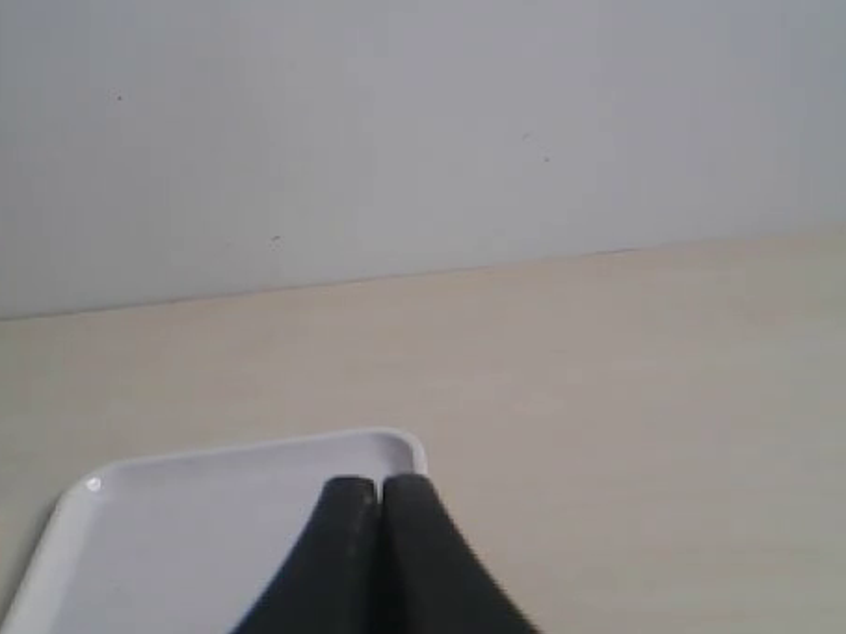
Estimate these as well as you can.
(1) How far past the fingertips, in the pointing direction, is the tray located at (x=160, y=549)?
Solution: About 275mm
(2) Left or right: where is the tray relative to the jaws?
Solution: Left
